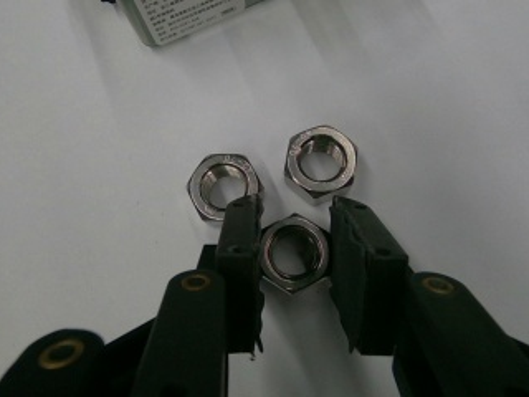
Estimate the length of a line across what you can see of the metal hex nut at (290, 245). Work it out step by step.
True size ≈ 1.8 cm
Endpoints: (279, 220), (309, 285)
Apparent size = √((309 − 279)² + (285 − 220)²) = 72 px
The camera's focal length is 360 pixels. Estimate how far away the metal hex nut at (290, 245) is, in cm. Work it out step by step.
Distance from the camera = focal length × true size / apparent size = 360 × 1.8 / 72 = 9.0 cm
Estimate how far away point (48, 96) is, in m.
0.134
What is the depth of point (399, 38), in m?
0.129
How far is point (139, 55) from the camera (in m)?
0.135
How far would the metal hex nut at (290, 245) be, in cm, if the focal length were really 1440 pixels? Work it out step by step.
Distance from the camera = focal length × true size / apparent size = 1440 × 1.8 / 72 = 36.0 cm
